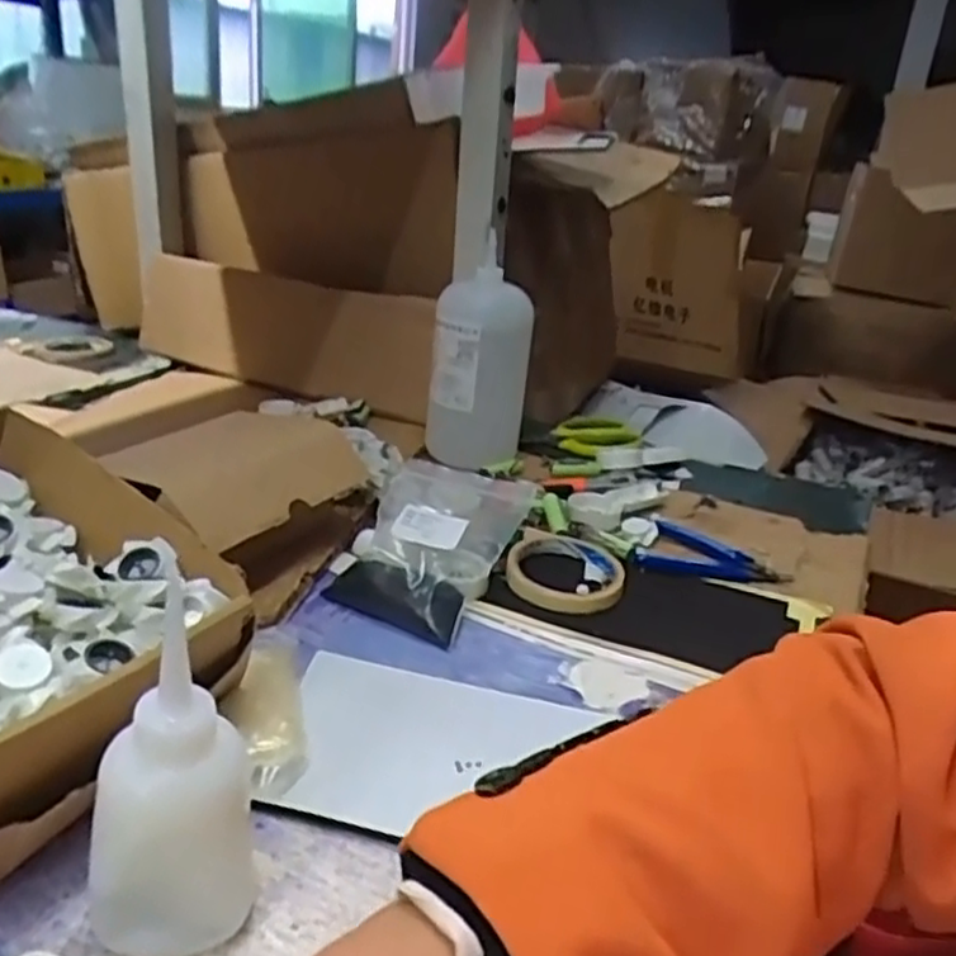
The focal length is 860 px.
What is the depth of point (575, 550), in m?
0.655
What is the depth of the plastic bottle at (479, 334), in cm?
84.0
